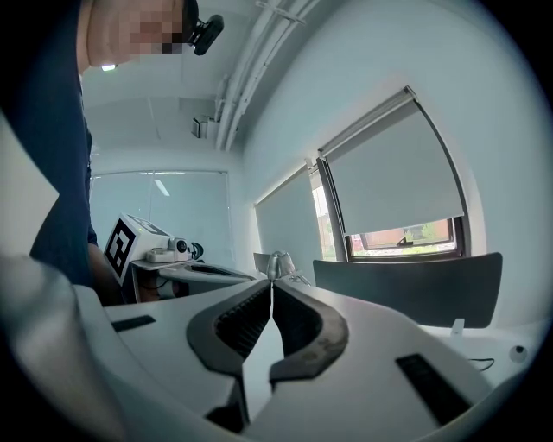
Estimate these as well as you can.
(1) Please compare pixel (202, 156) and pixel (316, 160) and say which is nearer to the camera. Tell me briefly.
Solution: Of the two, pixel (202, 156) and pixel (316, 160), the one nearest the camera is pixel (316, 160).
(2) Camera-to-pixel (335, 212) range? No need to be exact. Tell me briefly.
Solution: Measured from the camera, pixel (335, 212) is 87 cm away.
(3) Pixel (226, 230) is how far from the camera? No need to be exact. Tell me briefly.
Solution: Pixel (226, 230) appears at a camera distance of 189 cm.
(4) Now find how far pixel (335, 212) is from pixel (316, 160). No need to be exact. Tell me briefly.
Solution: The direct distance between pixel (316, 160) and pixel (335, 212) works out to 47 cm.
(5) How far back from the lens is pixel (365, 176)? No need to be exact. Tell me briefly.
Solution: Seen from the camera, pixel (365, 176) lies at a depth of 67 cm.
